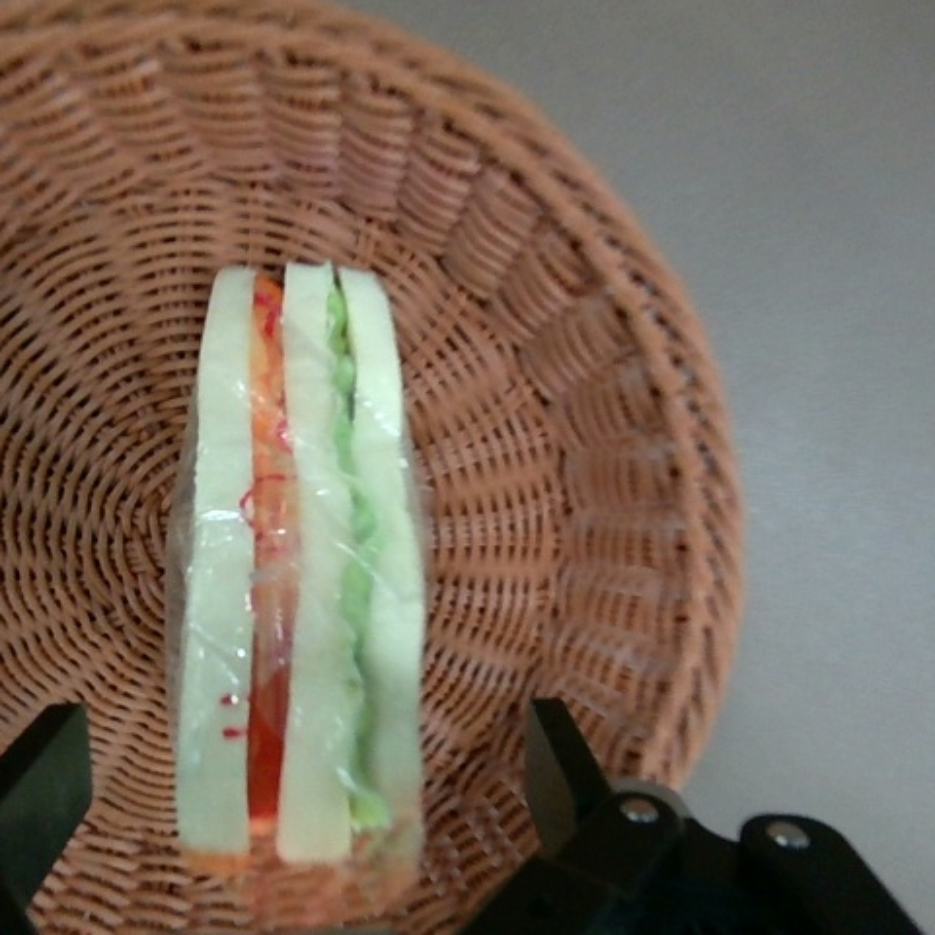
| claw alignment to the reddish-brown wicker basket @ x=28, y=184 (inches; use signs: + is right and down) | -3.7, -4.9 |
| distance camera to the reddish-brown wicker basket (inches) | 8.0 |
